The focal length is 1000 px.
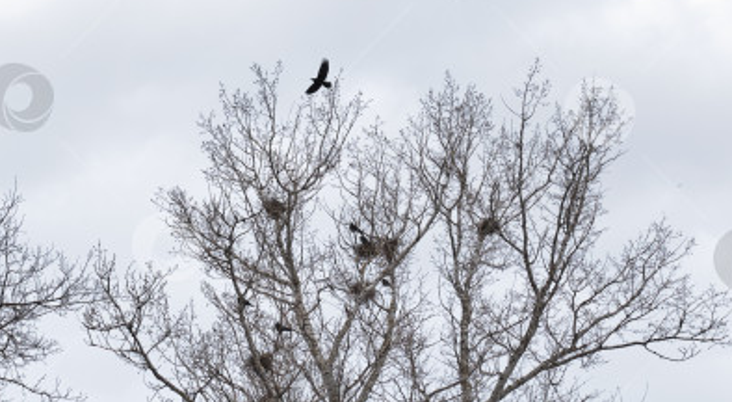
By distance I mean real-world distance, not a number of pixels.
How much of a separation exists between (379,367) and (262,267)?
7.53ft

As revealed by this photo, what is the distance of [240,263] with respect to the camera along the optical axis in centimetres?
1430

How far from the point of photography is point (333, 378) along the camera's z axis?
13.5m

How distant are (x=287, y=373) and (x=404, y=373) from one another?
154cm

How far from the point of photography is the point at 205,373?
13343mm

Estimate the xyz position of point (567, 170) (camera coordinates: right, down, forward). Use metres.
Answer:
(2.88, -0.45, 14.73)

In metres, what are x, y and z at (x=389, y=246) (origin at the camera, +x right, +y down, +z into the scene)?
(0.31, 0.63, 14.17)

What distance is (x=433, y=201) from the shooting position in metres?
15.5

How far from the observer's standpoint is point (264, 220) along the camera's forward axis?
48.0 ft

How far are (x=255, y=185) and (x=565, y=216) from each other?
14.7ft

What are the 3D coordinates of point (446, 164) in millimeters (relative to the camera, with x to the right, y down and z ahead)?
(1248, -567, 15806)

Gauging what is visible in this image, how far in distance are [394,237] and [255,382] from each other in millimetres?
2886

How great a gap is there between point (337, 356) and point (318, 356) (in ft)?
0.83

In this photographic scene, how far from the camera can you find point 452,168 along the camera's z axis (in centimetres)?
1582

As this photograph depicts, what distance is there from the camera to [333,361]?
13.7 metres

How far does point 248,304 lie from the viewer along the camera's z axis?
13748 mm

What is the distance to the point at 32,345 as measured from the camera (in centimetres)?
1617
